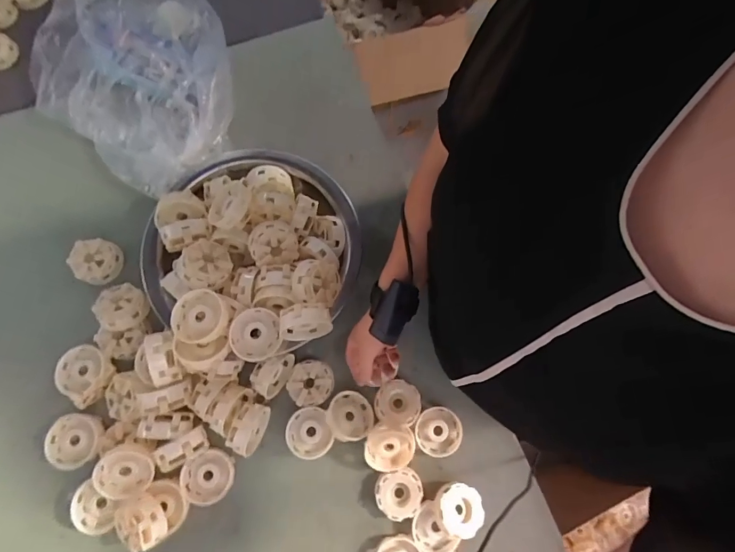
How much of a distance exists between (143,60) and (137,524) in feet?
2.233

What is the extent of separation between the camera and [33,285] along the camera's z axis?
79.4cm

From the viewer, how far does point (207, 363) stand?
20.90 inches

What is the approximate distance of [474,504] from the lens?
22.40 inches

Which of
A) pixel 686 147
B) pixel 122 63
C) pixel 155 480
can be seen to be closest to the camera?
pixel 686 147

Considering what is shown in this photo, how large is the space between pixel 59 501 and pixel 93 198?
50.3cm

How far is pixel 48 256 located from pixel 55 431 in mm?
363

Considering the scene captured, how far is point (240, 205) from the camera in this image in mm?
573

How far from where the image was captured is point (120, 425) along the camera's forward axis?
585mm

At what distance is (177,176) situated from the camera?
635 mm

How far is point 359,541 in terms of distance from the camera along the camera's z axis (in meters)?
0.589

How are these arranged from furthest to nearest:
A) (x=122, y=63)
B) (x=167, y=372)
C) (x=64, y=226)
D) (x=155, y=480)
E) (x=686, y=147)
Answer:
(x=64, y=226) > (x=122, y=63) > (x=155, y=480) > (x=167, y=372) > (x=686, y=147)

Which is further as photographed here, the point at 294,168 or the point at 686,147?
the point at 294,168

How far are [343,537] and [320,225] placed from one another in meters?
0.449

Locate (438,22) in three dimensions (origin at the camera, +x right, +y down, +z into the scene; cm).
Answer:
(20.8, -73.7, 115.0)

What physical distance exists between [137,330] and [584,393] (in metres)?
0.595

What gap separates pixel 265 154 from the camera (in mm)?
619

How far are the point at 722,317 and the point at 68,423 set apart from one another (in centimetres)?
73.6

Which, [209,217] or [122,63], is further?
[122,63]

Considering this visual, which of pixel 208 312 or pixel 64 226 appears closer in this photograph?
pixel 208 312

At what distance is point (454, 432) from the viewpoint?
0.607 m

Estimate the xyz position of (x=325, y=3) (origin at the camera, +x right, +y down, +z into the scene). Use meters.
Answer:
(-0.143, -0.938, 1.375)

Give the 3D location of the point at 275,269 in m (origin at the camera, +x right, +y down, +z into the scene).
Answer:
(-0.124, -0.010, 0.561)
